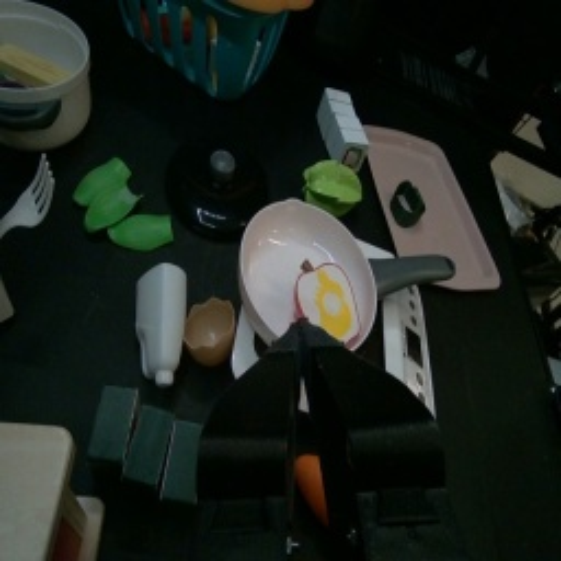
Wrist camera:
Prompt: Need to know the nearer one: the surface at [424, 487] or the surface at [325, 231].
Response: surface at [424, 487]

Prompt: What's the distance to the surface at [224, 445] from the camera position? Use metres. No need to be exact. Leave out the unit.
Response: 0.07

Prompt: Find out if the surface at [531, 154] is farther than 0.29m from the camera
(yes/no)
Response: Yes.

Prompt: Which is nearest the camera out of the surface at [380, 445] and the surface at [200, 215]?
Response: surface at [380, 445]

Prompt: camera to the surface at [36, 191] distance pls
Use metres. No need to be exact. Leave out the unit.
Response: 0.22

